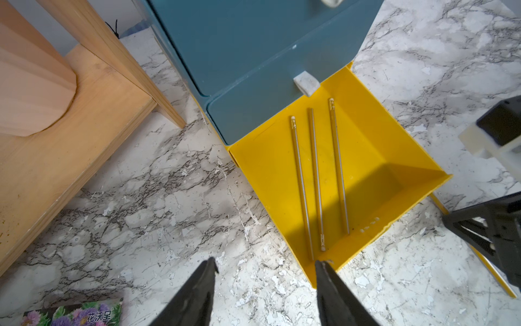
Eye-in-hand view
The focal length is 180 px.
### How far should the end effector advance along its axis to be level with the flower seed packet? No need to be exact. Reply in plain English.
The flower seed packet is 56 millimeters ahead.

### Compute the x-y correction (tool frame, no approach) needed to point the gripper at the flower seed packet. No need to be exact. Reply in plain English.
Roughly 194 millimeters to the left and 153 millimeters down.

